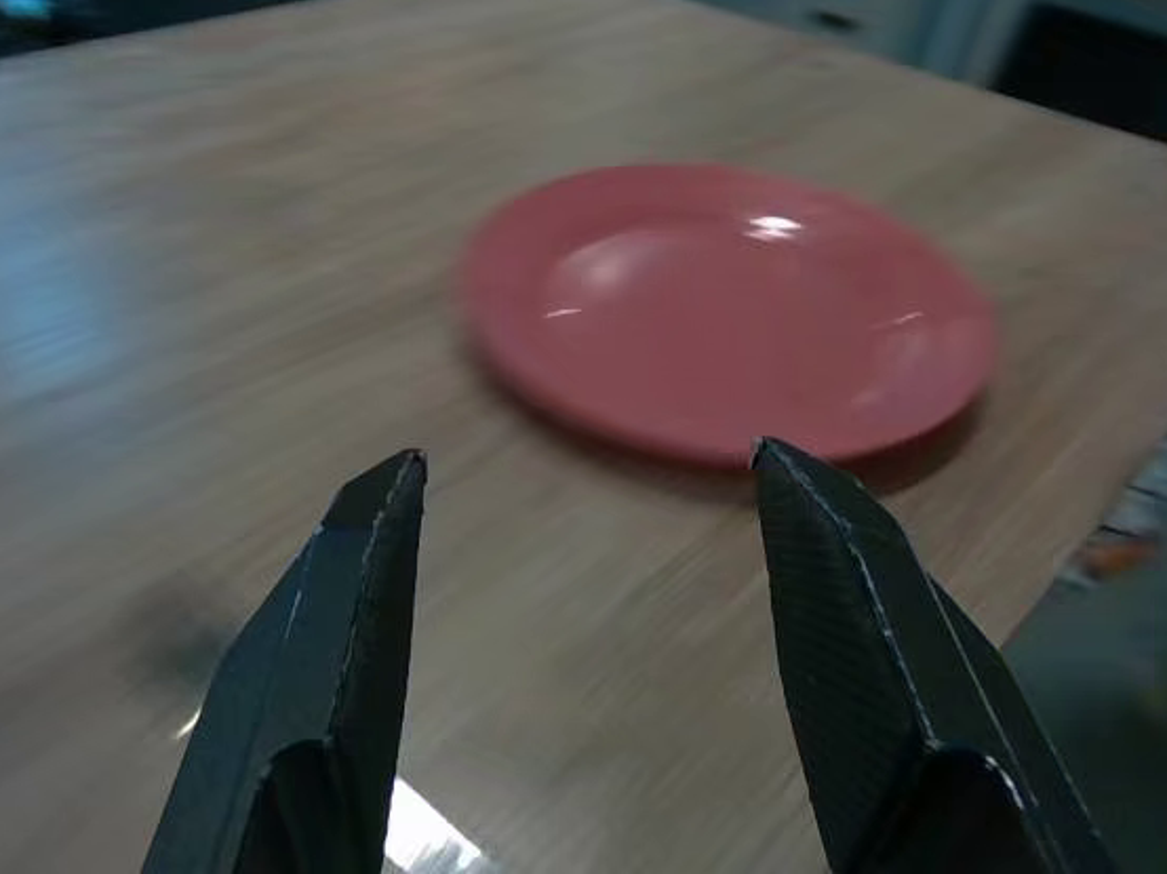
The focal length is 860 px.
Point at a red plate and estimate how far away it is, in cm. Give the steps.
Position in the image: (666, 327)
Endpoints: (468, 315), (991, 315)
Apparent size = 991 - 468 = 523 px
True size ≈ 20.1 cm
Depth = focal length * true size / apparent size = 860 * 20.1 / 523 = 33.1 cm
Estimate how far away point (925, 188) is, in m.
0.44
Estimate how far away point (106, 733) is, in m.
0.20
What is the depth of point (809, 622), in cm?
8.6
